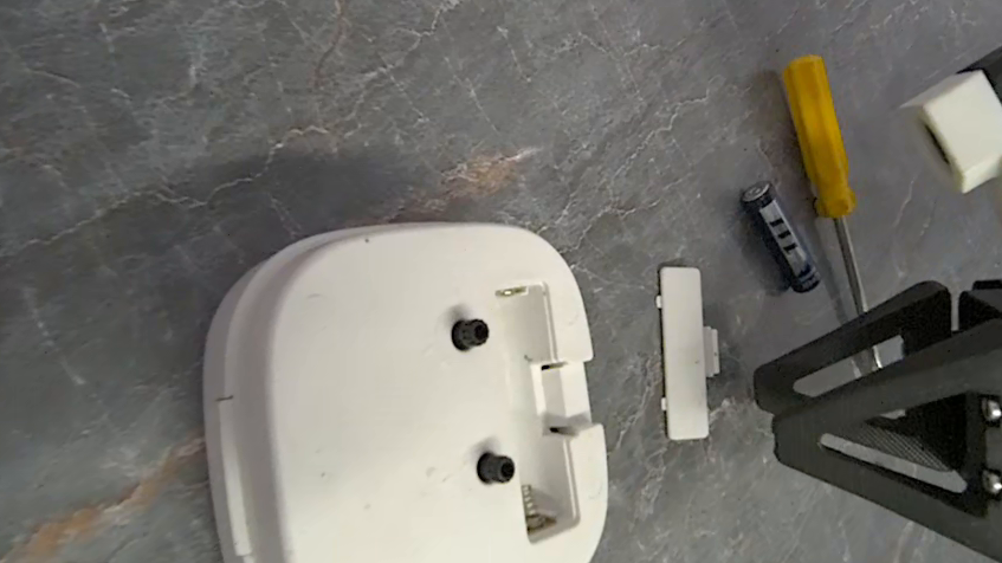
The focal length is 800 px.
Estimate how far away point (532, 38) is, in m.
0.262
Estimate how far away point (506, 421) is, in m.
0.188
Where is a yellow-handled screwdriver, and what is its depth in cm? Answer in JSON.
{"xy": [806, 72], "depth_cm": 34.1}
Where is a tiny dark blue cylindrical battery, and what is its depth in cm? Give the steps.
Position in the image: (758, 200)
Edge pixels: (752, 185), (810, 290)
Apparent size = √((810 - 752)² + (290 - 185)²) = 120 px
Physical size ≈ 4.9 cm
Depth = focal length × physical size / apparent size = 800 × 4.9 / 120 = 32.7 cm
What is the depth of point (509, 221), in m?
0.246
